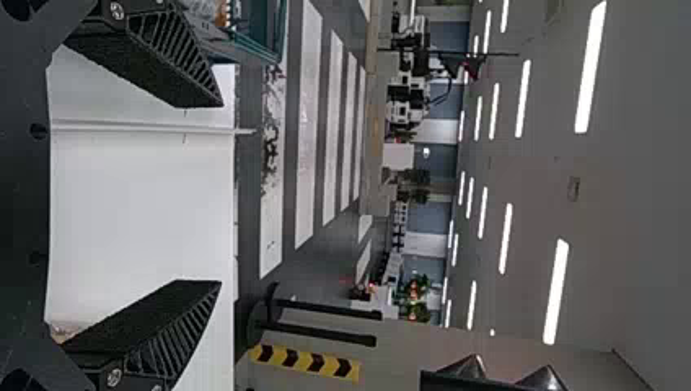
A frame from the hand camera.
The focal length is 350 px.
1. How much distance lies between the surface at 654,180 and the surface at 563,365, point to point in cm?
146 centimetres
2. From where the camera stands, is the surface at 313,321 or the surface at 465,323 closer?
the surface at 313,321
3. How much farther away does the surface at 514,150 sit than the surface at 316,307 in cm?
330 centimetres
4. If you stretched a string from the surface at 313,321 straight to the surface at 378,103, how long would it be in cm?
519 centimetres
5. Can you tell how far the surface at 654,180 is from the camera in cm?
243 centimetres
6. Could you check if the surface at 563,365 is closer to the camera than 100 centimetres? Write 1 for yes and 0 for no.
0
7. Quick one: depth of the surface at 378,103 in cm?
722 centimetres
